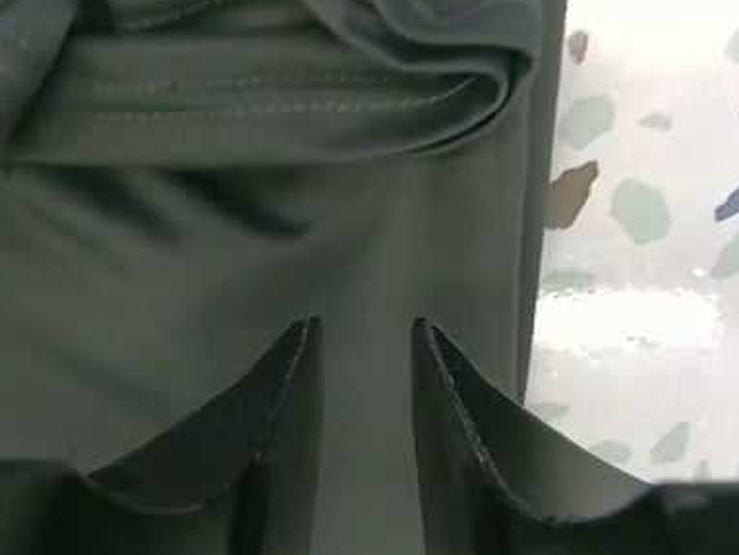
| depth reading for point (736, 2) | 18.7 cm |
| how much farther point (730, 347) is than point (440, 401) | 10.6 cm |
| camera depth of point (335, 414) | 20.6 cm |
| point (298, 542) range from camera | 11.2 cm |
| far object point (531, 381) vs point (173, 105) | point (531, 381) |
